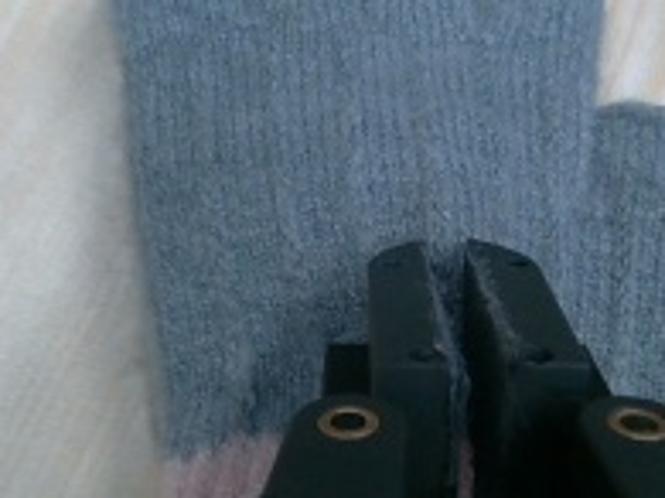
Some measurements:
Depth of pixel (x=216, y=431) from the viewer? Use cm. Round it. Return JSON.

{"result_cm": 12}

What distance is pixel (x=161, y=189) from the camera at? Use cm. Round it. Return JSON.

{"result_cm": 13}

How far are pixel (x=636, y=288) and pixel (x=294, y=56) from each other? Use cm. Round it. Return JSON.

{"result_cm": 8}

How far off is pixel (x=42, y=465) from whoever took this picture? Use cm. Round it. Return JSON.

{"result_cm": 13}

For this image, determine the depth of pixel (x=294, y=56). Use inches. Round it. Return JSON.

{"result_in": 5}

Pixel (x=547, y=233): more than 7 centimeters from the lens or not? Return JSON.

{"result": true}

